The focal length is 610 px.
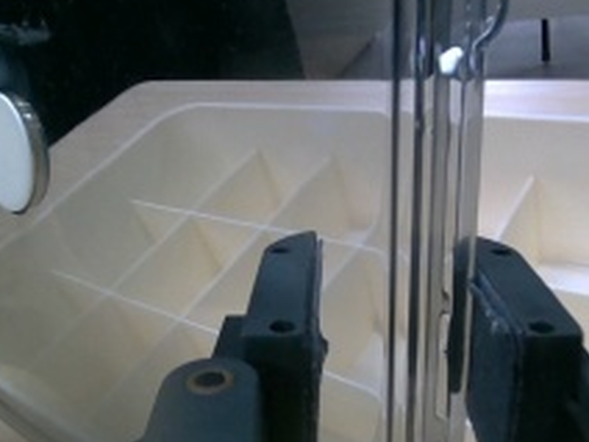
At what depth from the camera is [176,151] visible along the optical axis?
15.7cm

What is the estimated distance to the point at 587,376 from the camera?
0.069 m

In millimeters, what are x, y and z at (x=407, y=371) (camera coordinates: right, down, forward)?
(16, 21, 84)

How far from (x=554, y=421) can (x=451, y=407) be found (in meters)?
0.017

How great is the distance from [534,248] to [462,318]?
210 millimetres

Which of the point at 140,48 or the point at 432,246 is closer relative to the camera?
the point at 432,246

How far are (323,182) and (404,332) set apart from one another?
3.7cm

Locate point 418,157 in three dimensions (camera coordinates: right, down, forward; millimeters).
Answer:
(16, -8, 76)

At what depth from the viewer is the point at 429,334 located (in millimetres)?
84

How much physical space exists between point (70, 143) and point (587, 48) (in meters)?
1.787

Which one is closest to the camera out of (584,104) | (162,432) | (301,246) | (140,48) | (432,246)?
(162,432)

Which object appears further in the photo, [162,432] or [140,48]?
[140,48]

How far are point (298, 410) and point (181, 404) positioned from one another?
0.017 metres

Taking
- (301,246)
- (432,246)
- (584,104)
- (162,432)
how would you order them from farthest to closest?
(584,104)
(301,246)
(432,246)
(162,432)

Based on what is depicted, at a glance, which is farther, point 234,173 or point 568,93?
point 568,93

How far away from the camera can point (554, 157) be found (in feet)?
0.830

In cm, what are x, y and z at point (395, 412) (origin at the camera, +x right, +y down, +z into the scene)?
(1.5, 2.8, 8.6)

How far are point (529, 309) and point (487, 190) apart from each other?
21.4cm

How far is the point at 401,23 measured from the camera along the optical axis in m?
0.072

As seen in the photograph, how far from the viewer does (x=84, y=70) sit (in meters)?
0.179

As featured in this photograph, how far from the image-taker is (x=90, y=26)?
0.173 meters

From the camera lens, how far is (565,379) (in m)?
0.072

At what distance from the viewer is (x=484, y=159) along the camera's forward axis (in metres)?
0.274
